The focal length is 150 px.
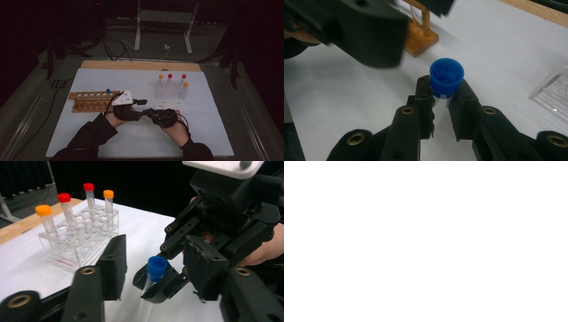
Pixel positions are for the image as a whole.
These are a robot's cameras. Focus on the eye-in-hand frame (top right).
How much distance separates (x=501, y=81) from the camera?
9.38 inches

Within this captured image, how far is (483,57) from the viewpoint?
269 millimetres

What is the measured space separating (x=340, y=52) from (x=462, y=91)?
29.4cm

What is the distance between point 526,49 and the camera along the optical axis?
0.28 m

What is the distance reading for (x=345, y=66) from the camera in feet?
0.89

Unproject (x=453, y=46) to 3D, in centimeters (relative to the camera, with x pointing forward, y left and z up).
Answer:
(29.0, -5.6, 6.8)

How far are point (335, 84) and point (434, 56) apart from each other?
0.593ft

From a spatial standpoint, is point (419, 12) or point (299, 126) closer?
point (299, 126)

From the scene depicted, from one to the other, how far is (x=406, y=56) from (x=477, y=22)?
0.18 m

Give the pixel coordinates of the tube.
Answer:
(446,78)

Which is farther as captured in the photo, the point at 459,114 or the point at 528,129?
the point at 528,129

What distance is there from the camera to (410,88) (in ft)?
0.78

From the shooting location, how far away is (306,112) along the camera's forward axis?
8.63 inches

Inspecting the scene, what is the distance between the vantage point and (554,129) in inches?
7.57

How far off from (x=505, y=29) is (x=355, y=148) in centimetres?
35.4

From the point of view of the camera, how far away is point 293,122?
0.21m

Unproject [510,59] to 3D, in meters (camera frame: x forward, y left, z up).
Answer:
(0.265, -0.155, 0.038)

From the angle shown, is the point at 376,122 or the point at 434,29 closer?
the point at 376,122
